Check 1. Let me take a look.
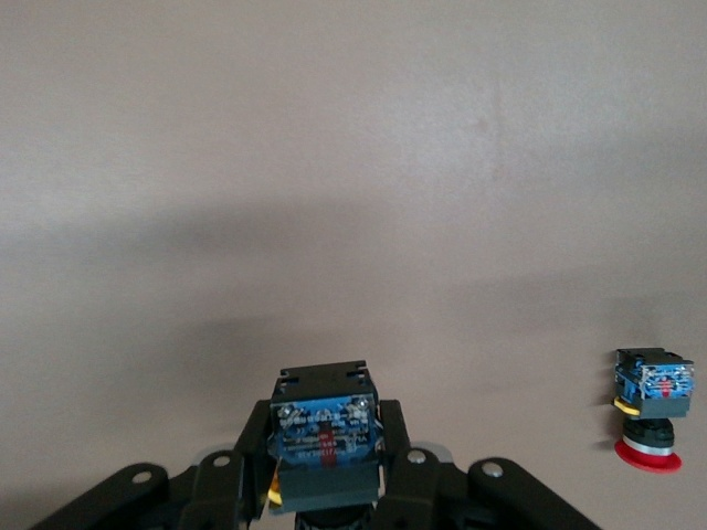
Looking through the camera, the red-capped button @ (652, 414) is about 0.279 meters away.
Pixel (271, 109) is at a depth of 0.262 meters.
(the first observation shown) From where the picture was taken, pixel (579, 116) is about 0.268 meters away.
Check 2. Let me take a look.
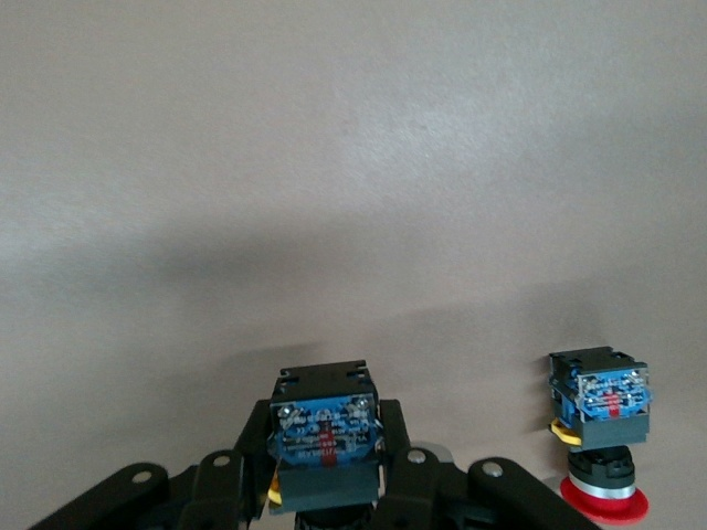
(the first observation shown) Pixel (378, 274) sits 0.285 meters from the camera.
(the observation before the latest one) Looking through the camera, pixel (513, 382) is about 0.302 meters away.
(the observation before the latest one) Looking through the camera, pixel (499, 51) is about 0.259 meters away.
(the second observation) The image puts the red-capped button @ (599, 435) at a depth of 0.196 meters.
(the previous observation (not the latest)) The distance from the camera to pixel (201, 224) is 0.275 meters.
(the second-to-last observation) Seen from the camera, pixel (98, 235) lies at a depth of 0.274 meters.
